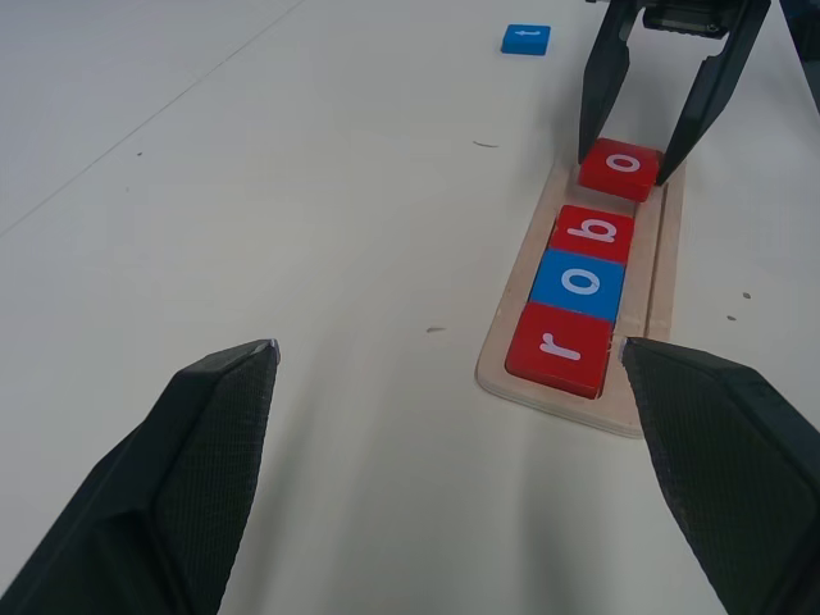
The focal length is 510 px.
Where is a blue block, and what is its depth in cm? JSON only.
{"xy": [525, 39], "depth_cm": 32.8}
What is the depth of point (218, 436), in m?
0.073
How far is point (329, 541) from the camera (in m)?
0.143
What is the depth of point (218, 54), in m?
0.350
